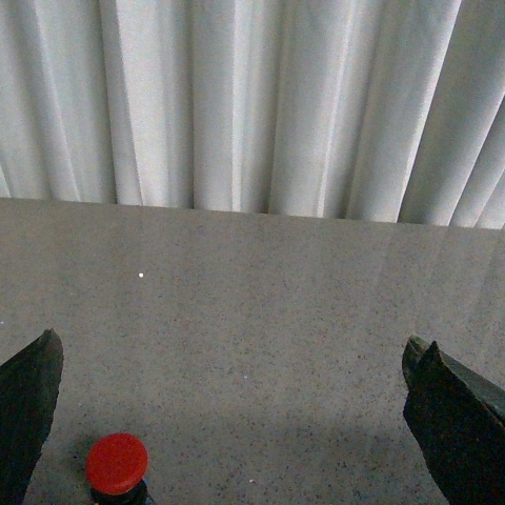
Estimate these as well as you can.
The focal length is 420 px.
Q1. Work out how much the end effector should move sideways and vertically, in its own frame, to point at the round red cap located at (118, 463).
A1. 5.3 centimeters to the left / 16.4 centimeters down.

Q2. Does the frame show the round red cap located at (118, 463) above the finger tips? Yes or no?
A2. No.

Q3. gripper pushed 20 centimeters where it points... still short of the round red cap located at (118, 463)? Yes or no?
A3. No.

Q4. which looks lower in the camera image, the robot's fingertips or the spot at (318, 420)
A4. The spot at (318, 420).

